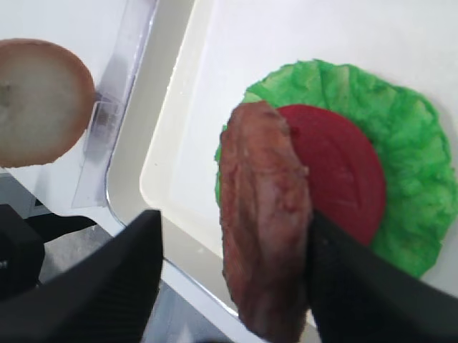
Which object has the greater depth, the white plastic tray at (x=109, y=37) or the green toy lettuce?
white plastic tray
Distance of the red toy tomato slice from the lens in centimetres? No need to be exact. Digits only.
16
